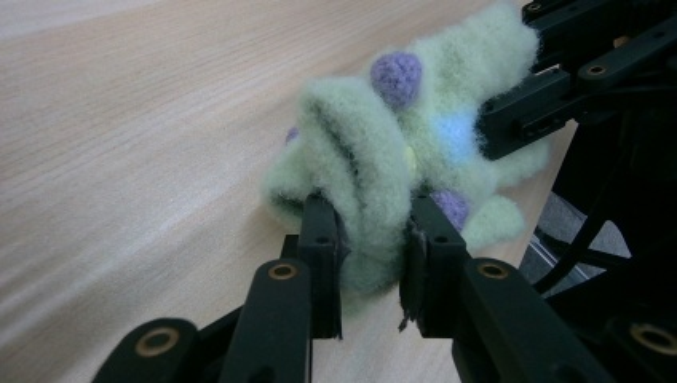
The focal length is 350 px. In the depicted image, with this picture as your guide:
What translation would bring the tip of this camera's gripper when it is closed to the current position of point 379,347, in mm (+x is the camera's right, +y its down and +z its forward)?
(4, 45, 4)

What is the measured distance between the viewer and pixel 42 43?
11.3 centimetres

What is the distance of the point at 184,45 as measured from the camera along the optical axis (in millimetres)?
137

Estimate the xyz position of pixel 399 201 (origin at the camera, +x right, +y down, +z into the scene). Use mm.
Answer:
(15, 2, 85)

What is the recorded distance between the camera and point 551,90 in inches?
4.58

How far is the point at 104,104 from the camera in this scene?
0.113 m

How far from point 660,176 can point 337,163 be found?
0.698 ft

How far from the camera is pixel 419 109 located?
0.091 m

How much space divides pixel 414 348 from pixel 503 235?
5.1 cm

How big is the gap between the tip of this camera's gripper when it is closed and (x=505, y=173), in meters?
0.050

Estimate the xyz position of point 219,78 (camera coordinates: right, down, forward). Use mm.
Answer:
(-47, -45, 137)

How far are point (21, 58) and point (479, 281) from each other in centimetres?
14.6

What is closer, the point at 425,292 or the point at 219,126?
the point at 425,292

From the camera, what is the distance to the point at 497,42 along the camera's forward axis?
4.33 inches

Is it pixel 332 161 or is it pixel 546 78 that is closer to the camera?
pixel 332 161

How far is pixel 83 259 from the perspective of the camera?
0.305ft

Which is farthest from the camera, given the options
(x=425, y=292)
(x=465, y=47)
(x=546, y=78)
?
(x=546, y=78)

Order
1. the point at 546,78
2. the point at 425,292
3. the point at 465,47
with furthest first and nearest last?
the point at 546,78, the point at 465,47, the point at 425,292

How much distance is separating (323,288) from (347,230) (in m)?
0.017

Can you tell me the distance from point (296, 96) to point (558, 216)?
4.958 feet

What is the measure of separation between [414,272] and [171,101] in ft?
0.336

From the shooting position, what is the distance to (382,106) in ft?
0.283

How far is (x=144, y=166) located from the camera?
0.361ft

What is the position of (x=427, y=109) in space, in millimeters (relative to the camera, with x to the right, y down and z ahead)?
(23, -22, 92)

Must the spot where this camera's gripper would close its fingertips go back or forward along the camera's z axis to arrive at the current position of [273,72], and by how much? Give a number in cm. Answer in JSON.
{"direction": "forward", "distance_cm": 3.7}

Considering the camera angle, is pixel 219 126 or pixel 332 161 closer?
pixel 332 161

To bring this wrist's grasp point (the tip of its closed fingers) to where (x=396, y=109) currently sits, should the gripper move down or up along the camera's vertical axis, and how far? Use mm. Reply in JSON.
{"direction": "up", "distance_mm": 29}
